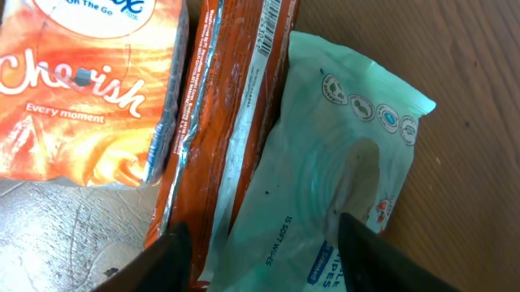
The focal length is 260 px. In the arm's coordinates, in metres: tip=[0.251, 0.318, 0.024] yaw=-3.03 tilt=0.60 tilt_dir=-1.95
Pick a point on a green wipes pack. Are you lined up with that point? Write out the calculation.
Green wipes pack: at (326, 170)
Spot straight below the gripper: (254, 239)
Offset right in the image ≈ 0.027 m
Offset up in the image ≈ 0.026 m
Image right, in the arm's axes = (cos(yaw), sin(yaw)) = (cos(-3.03), sin(-3.03)) = (-0.994, -0.111)
Image up, in the arm's axes = (-sin(yaw), cos(yaw)) = (0.111, -0.994)
Move = offset right · image right + offset up · image up = 0.027 · (-0.994, -0.111) + 0.026 · (0.111, -0.994) = (-0.024, -0.029) m
Target = tip + move = (0.251, 0.318) + (-0.024, -0.029) = (0.227, 0.289) m
Length of the move = √((-0.024)² + (-0.029)²) = 0.038 m
Lined up (within 0.02 m)? 0.038 ≥ 0.02, so no
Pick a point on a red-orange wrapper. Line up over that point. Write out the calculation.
Red-orange wrapper: at (236, 89)
Spot straight below the gripper: (254, 239)
Offset right in the image ≈ -0.008 m
Offset up in the image ≈ 0.056 m
Image right, in the arm's axes = (cos(yaw), sin(yaw)) = (cos(-3.03), sin(-3.03)) = (-0.994, -0.111)
Image up, in the arm's axes = (-sin(yaw), cos(yaw)) = (0.111, -0.994)
Move = offset right · image right + offset up · image up = -0.008 · (-0.994, -0.111) + 0.056 · (0.111, -0.994) = (0.014, -0.055) m
Target = tip + move = (0.251, 0.318) + (0.014, -0.055) = (0.265, 0.263) m
Length of the move = √(0.014² + (-0.055)²) = 0.057 m
Lined up already (within 0.02 m)? 0.057 ≥ 0.02, so no
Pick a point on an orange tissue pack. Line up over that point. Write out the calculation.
Orange tissue pack: at (81, 89)
Spot straight below the gripper: (254, 239)
Offset right in the image ≈ -0.059 m
Offset up in the image ≈ 0.051 m
Image right, in the arm's axes = (cos(yaw), sin(yaw)) = (cos(-3.03), sin(-3.03)) = (-0.994, -0.111)
Image up, in the arm's axes = (-sin(yaw), cos(yaw)) = (0.111, -0.994)
Move = offset right · image right + offset up · image up = -0.059 · (-0.994, -0.111) + 0.051 · (0.111, -0.994) = (0.064, -0.044) m
Target = tip + move = (0.251, 0.318) + (0.064, -0.044) = (0.315, 0.274) m
Length of the move = √(0.064² + (-0.044)²) = 0.078 m
Lined up already (within 0.02 m)? 0.078 ≥ 0.02, so no
